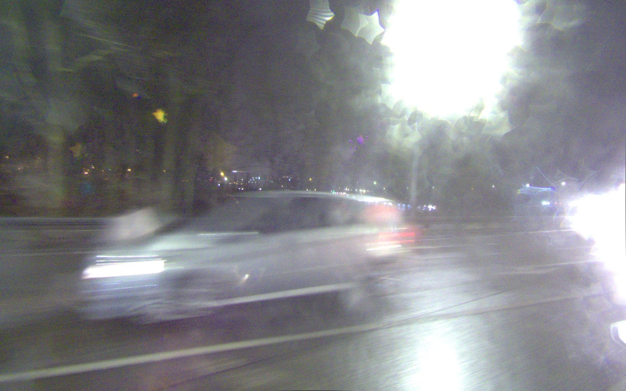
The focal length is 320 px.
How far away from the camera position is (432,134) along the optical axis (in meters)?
23.3

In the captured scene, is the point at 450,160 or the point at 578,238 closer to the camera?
the point at 578,238

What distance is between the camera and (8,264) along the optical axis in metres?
6.65

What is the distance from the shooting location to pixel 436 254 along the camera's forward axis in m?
8.92

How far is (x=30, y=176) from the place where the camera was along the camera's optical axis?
11525 millimetres

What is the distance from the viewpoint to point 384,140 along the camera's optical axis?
1788 centimetres

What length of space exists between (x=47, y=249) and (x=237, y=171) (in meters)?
17.2

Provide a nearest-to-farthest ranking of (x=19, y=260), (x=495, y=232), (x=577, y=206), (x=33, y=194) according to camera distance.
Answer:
(x=19, y=260), (x=33, y=194), (x=495, y=232), (x=577, y=206)

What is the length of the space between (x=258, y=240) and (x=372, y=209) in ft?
6.01

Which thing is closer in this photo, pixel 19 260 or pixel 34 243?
pixel 19 260

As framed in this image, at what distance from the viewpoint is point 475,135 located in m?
19.6

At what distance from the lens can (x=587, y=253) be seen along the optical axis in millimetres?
9553

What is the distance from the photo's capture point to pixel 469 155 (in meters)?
22.4

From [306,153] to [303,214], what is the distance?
13584mm

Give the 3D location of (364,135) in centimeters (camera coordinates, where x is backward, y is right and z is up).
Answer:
(-2083, 317, 392)

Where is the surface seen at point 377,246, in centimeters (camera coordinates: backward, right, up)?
(-484, 94, -71)

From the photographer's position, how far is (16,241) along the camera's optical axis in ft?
26.8

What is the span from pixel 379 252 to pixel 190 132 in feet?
43.5

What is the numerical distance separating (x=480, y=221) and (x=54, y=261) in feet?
54.8

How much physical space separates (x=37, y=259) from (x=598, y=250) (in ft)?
53.9

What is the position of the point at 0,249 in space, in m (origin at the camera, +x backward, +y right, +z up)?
(-7.88, -7.72, -1.22)

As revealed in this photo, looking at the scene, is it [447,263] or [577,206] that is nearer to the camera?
[447,263]

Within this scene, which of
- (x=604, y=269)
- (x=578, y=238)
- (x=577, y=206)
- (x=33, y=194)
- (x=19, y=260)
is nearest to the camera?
(x=19, y=260)
